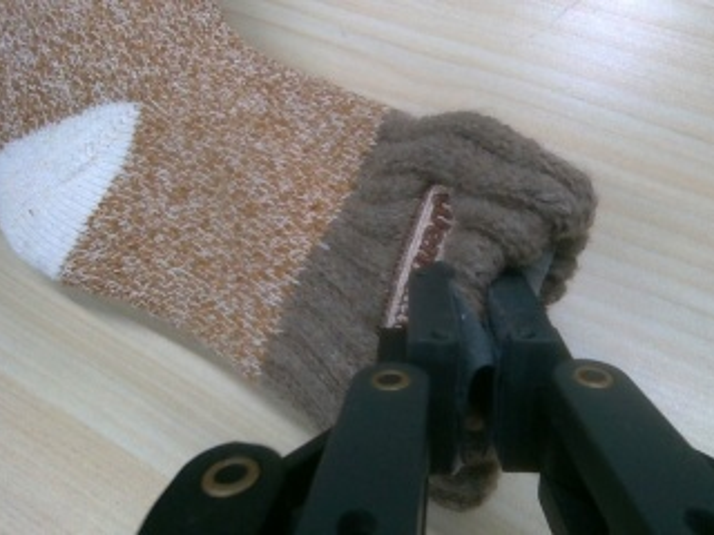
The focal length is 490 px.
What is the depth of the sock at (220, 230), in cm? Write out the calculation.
Physical size ≈ 9.9 cm
Opposite edges: (180, 329), (287, 69)
Apparent size = sqrt((287 - 180)^2 + (329 - 69)^2) = 281 px
Depth = focal length * physical size / apparent size = 490 * 9.9 / 281 = 17.3 cm
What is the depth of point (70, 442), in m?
0.16
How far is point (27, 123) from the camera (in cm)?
18.8
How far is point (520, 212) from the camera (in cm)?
10.4
